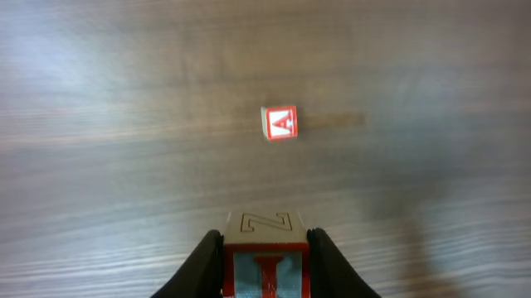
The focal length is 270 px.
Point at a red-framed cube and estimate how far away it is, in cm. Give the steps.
Location: (266, 248)
Opposite edges: (224, 254), (309, 254)
Apparent size = 309 - 224 = 85 px
Real size ≈ 2.5 cm
Depth = focal length * real size / apparent size = 270 * 2.5 / 85 = 7.9 cm
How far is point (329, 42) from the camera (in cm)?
27.9
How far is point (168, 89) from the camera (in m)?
0.27
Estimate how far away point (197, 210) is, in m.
0.30
